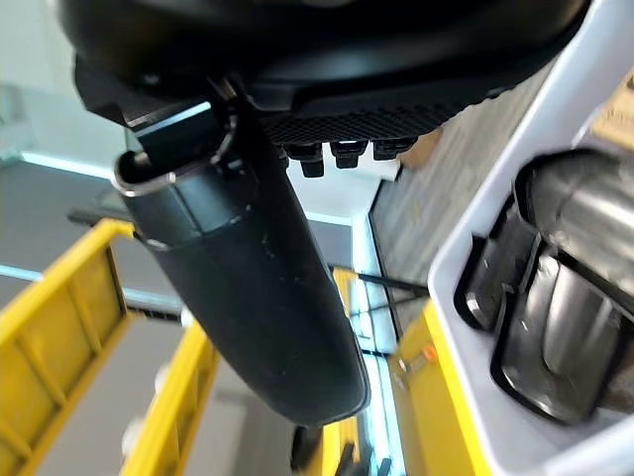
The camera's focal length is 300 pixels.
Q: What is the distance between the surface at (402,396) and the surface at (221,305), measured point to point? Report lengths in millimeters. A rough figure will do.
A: Approximately 1326 millimeters.
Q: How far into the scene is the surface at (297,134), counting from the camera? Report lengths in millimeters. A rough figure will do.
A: Approximately 75 millimeters.
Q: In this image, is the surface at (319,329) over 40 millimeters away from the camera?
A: Yep.
